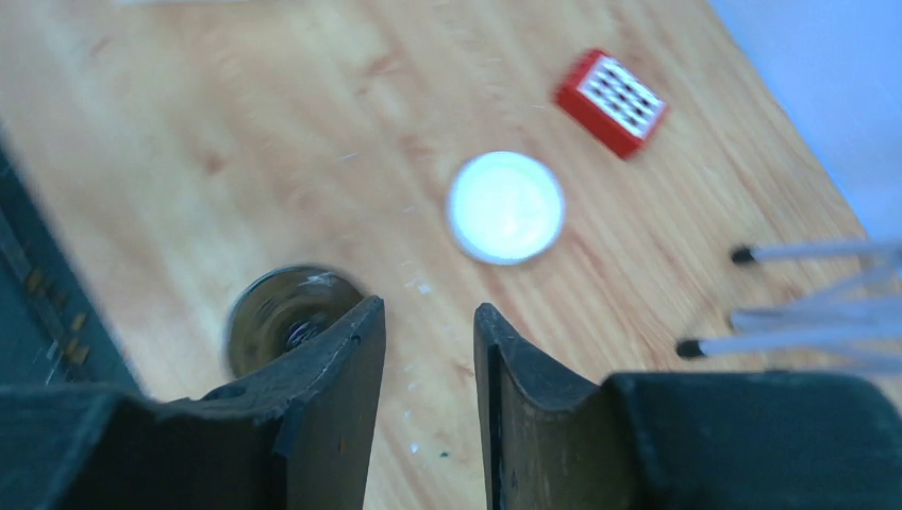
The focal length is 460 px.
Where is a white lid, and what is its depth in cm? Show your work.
Position in the image: (505, 196)
Edges: (506, 152), (506, 264)
Size in the image = 264 - 152 = 112 px
Physical size: about 9.4 cm
Depth = focal length * physical size / size in the image = 460 * 9.4 / 112 = 38.6 cm
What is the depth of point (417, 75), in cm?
42.9
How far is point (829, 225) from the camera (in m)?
0.519
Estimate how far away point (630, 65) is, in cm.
49.8
